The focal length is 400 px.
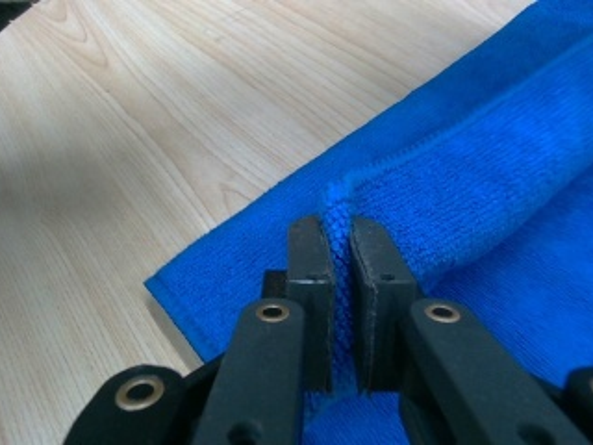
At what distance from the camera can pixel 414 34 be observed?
26.3 cm

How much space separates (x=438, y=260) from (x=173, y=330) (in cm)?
10.4

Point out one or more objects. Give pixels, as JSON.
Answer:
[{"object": "towel", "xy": [497, 186]}]

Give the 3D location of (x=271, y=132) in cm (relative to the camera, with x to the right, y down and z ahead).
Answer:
(-1.3, -4.9, 21.8)

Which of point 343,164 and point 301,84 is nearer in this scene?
point 343,164

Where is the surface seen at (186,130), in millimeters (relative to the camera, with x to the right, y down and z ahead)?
(-61, -51, 223)

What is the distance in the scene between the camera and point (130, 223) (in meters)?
0.189

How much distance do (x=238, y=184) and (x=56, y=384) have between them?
11.1cm

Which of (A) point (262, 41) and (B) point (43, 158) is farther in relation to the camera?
(A) point (262, 41)

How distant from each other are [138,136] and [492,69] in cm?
19.8

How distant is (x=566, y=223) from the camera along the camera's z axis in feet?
0.550

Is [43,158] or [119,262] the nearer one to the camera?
[119,262]

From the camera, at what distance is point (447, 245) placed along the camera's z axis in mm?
111

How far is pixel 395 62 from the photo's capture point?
24.7cm

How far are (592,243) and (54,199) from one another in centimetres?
24.4

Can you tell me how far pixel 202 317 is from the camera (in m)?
0.139

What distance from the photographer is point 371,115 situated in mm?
221

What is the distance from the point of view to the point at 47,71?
0.868ft
